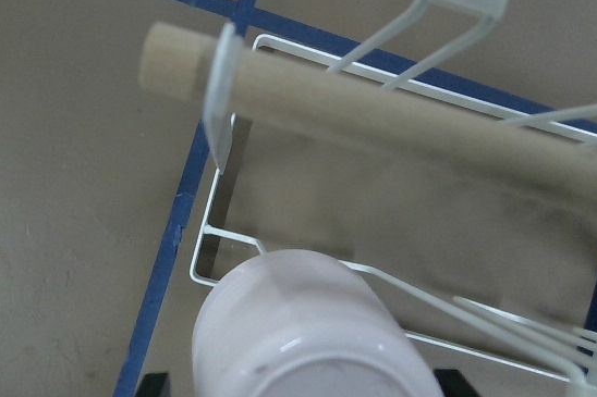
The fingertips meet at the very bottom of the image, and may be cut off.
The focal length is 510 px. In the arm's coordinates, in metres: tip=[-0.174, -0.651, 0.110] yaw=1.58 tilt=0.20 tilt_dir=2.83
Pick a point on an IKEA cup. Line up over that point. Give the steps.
IKEA cup: pixel (314, 380)
Where the gripper would land: (298, 388)
Offset right in the picture ~ -0.003 m
Offset up in the picture ~ 0.016 m
Picture right, in the arm's axes = (cos(yaw), sin(yaw)) = (cos(1.58), sin(1.58)) = (-0.009, 1.000)
Picture up, in the arm's axes = (-sin(yaw), cos(yaw)) = (-1.000, -0.009)
Move = offset right * picture right + offset up * picture up = -0.003 * (-0.009, 1.000) + 0.016 * (-1.000, -0.009) = (-0.016, -0.003) m
Target = tip + move = (-0.174, -0.651) + (-0.016, -0.003) = (-0.190, -0.654) m
Length of the move = sqrt((-0.016)**2 + (-0.003)**2) = 0.016 m
Lined up before moving (within 0.02 m)? 0.016 < 0.02, so yes
